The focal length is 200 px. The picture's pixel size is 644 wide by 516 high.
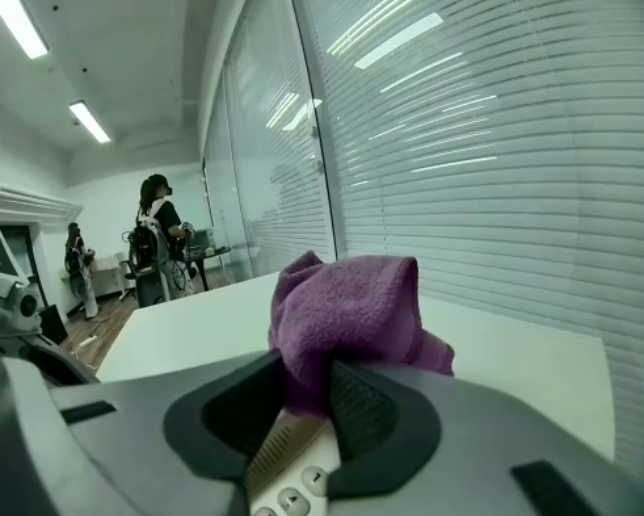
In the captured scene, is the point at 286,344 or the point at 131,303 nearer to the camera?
the point at 286,344

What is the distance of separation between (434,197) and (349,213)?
246 millimetres

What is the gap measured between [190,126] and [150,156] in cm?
111.3

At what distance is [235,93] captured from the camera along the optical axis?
3.524 ft

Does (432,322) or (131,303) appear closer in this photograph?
(432,322)

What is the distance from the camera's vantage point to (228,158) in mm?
1467

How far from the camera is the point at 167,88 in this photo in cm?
204.6

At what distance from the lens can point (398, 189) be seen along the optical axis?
16.35 inches

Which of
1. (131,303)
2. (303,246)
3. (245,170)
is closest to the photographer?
(303,246)

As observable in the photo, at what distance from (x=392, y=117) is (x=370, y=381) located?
0.48m

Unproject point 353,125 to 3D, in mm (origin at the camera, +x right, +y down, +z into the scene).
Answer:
(88, -342, 454)

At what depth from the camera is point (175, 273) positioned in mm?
1404

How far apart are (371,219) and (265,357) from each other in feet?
1.51

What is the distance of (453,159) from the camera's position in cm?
30.2

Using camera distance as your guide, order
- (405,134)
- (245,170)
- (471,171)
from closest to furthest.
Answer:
1. (471,171)
2. (405,134)
3. (245,170)

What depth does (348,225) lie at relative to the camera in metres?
0.57

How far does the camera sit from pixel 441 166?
324 mm

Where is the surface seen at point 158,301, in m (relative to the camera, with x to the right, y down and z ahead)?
(-1.369, 0.384, 1.333)

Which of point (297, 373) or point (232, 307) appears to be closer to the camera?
point (297, 373)

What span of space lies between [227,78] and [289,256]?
160.7 cm

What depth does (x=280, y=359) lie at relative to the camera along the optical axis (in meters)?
0.09

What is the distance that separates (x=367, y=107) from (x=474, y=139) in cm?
26.0

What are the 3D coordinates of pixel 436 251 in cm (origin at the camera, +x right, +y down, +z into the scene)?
(23.3, -1.2, 38.0)
